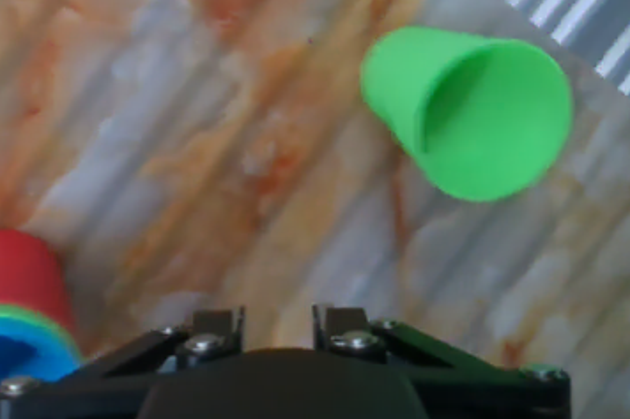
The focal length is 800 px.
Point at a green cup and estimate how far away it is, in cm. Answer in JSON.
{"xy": [466, 92], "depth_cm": 42.3}
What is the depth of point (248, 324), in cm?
44.6
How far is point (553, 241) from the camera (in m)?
0.49
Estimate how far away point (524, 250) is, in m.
0.49
